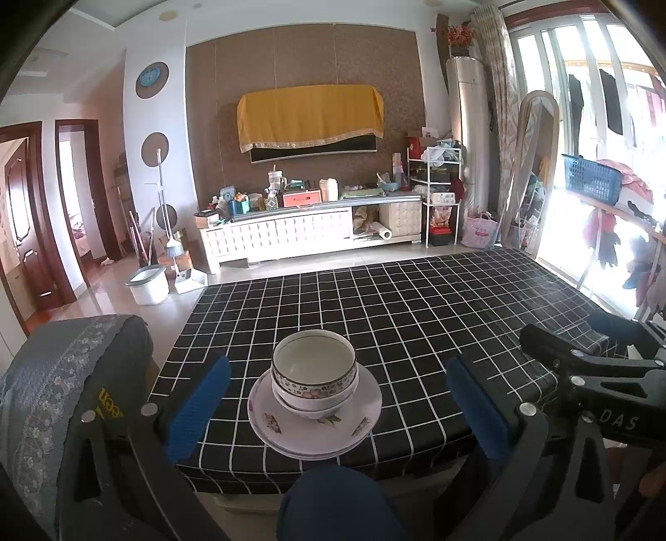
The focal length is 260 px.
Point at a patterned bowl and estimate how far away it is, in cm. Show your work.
Pixel: (313, 363)
Edge pixels: (271, 369), (355, 358)
Apparent size = √((355 − 271)² + (369 − 358)²) = 85 px
Real size ≈ 9.4 cm
Distance = focal length × real size / apparent size = 260 × 9.4 / 85 = 28.8 cm
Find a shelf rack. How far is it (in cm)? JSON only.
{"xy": [428, 183], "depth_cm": 170.3}
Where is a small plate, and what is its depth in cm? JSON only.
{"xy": [294, 436], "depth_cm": 27.6}
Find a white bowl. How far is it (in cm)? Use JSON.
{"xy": [304, 404], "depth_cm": 25.3}
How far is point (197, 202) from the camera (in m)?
1.800
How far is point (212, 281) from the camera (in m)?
1.664
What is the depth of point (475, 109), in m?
1.423
